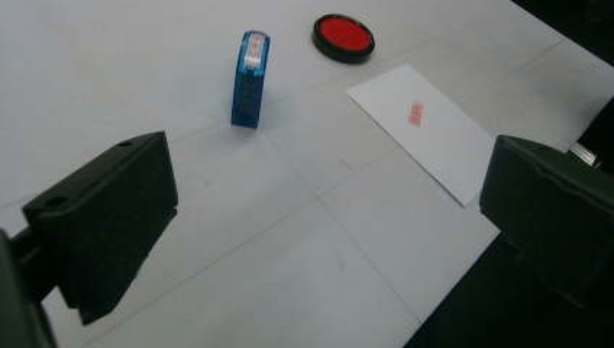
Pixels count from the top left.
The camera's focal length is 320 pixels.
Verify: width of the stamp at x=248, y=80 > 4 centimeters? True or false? false
